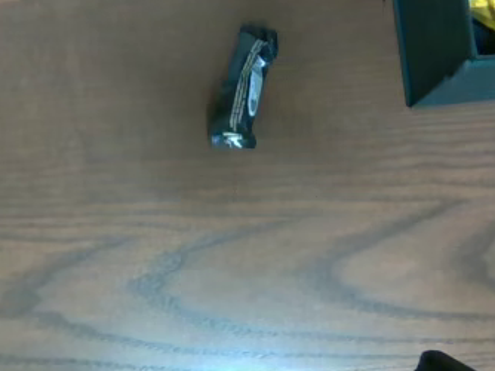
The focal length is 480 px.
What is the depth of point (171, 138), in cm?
32.9
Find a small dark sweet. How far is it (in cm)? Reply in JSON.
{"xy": [255, 54], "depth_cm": 30.7}
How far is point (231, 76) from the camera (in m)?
0.310
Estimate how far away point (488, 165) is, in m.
0.310
